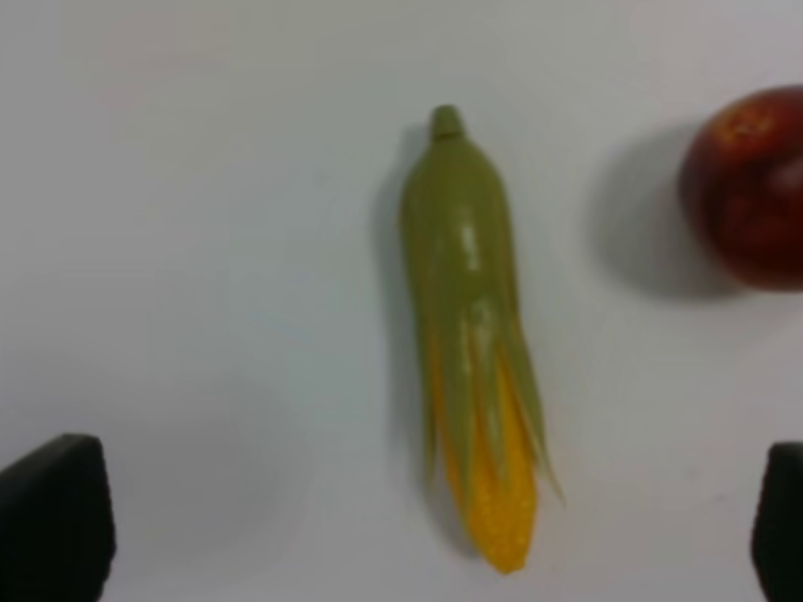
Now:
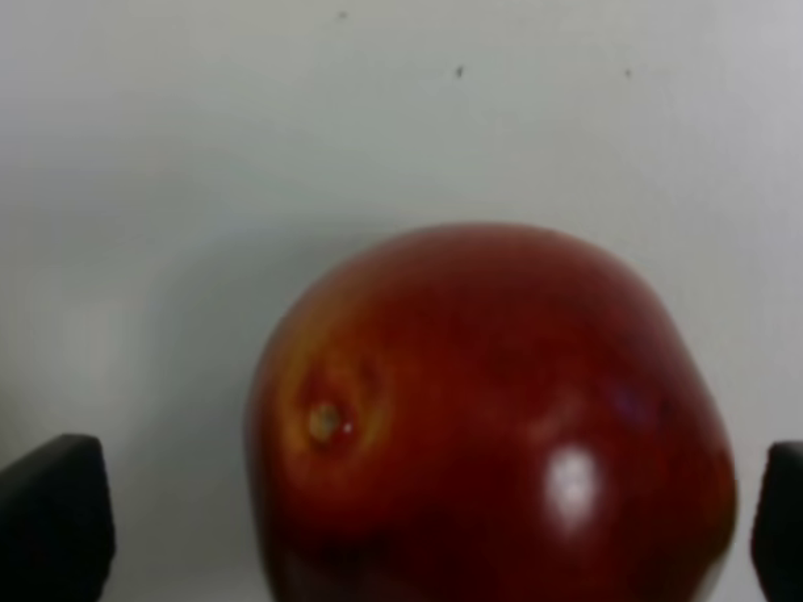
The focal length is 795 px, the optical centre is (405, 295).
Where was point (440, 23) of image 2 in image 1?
[748, 68]
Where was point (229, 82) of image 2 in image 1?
[652, 92]
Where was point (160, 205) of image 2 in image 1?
[616, 143]
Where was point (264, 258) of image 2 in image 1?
[660, 167]
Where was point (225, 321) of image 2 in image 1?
[638, 196]
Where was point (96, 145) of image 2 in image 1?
[592, 117]
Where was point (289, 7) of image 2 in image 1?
[681, 62]
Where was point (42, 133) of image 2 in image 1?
[571, 112]
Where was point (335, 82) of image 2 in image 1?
[699, 92]
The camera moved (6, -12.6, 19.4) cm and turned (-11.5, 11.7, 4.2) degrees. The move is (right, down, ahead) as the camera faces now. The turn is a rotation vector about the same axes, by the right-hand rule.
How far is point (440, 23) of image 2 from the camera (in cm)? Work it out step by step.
Same point in image 1: (748, 68)
Lens distortion: small
Corrected for the turn = (748, 68) rotated by (11.5, -11.7, -4.2) degrees = (565, -116)
Parallax in y = -116 - 23 = -139 px
Pixels from centre = -116 - 295 = -411 px
Depth = (focal length · move down - pixels from centre · move ahead) / parallax = (795 · (-12.6) - (-411) · 19.4) / (-139) = (-10017 - (-7973.4)) / (-139) = -2043.6 / (-139) = 14.7 cm
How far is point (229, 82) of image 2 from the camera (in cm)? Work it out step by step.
Same point in image 1: (652, 92)
Lens distortion: small
Corrected for the turn = (652, 92) rotated by (11.5, -11.7, -4.2) degrees = (472, -90)
Parallax in x = 472 - 229 = 243 px
Pixels from centre = 472 - 405 = 67 px
Depth = (focal length · move right - pixels from centre · move ahead) / parallax = (795 · 6 - 67 · 19.4) / 243 = (4770 - 1299.8) / 243 = 3470.2 / 243 = 14.3 cm
